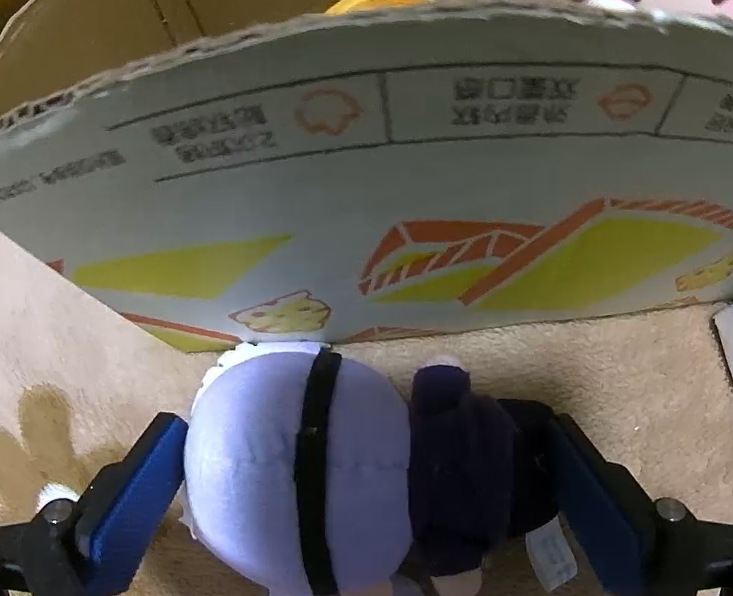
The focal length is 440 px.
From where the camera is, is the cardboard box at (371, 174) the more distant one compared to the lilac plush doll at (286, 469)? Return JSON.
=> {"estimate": false}
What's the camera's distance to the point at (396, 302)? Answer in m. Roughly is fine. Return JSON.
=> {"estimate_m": 0.11}
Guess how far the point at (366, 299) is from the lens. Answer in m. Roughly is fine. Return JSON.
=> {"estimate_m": 0.10}
